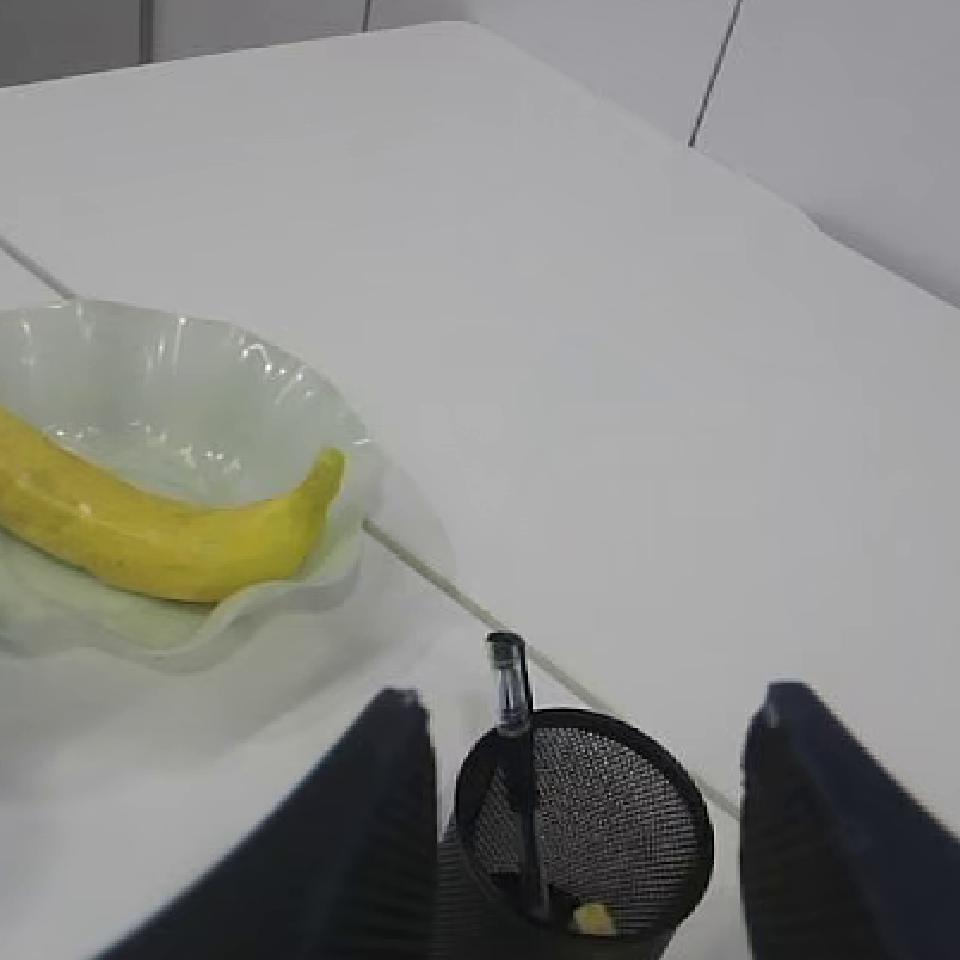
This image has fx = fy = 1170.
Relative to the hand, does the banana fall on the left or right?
left
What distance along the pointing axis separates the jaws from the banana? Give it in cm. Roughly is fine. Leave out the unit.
34
